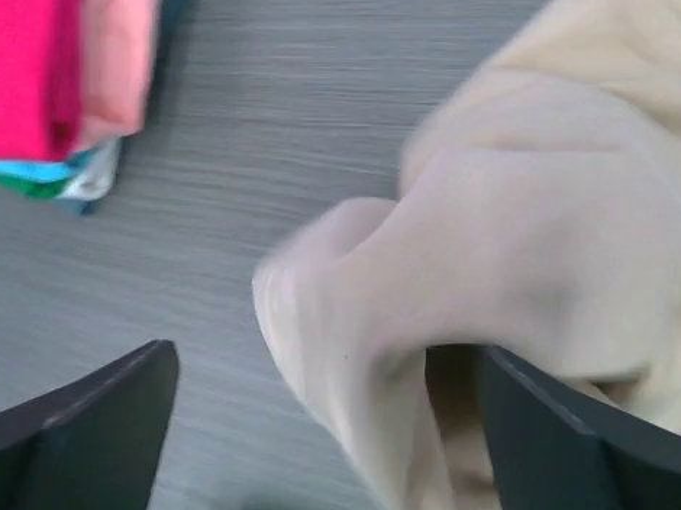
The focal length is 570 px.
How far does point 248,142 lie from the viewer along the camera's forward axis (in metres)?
0.434

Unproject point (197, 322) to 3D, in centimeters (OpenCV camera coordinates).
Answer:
(-10.9, 5.2, 42.9)

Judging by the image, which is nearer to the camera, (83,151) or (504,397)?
(504,397)

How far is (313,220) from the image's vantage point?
15.95 inches

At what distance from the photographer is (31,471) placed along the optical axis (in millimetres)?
77

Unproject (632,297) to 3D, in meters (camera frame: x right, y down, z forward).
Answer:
(0.124, 0.018, 0.240)

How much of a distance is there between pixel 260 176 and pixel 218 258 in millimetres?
70

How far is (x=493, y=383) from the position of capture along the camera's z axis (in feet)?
0.444

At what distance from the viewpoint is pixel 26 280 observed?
50.0 centimetres

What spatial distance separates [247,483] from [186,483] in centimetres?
5.2

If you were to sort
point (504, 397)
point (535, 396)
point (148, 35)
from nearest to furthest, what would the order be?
point (535, 396)
point (504, 397)
point (148, 35)

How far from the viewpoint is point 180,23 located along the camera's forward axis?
1.558 ft

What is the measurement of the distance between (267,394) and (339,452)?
0.066 metres

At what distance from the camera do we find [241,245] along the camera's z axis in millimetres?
424

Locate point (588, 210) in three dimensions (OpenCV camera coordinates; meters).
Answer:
(0.109, -0.019, 0.250)

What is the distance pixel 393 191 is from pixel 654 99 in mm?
163

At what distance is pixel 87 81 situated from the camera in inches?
14.97

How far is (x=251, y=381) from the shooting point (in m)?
0.405

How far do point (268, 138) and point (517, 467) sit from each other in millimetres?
351

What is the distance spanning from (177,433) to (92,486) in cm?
34.8

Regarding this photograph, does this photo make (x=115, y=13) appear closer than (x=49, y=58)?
No

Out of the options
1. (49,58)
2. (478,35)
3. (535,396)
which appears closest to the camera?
(535,396)

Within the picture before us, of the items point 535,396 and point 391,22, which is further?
point 391,22
